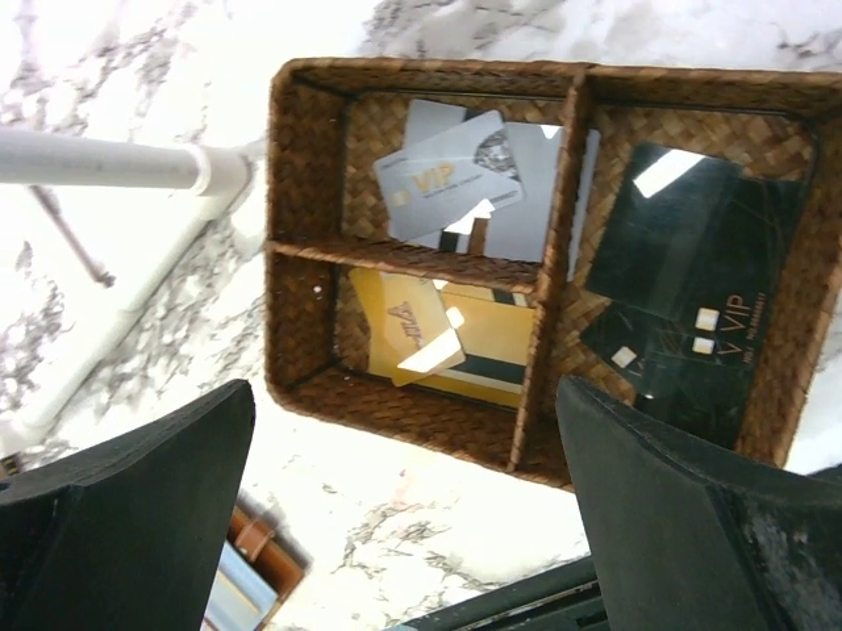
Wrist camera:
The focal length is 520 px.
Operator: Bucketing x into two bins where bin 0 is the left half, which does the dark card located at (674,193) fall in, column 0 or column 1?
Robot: Column 1
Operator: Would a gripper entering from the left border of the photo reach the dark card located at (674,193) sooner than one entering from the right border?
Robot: No
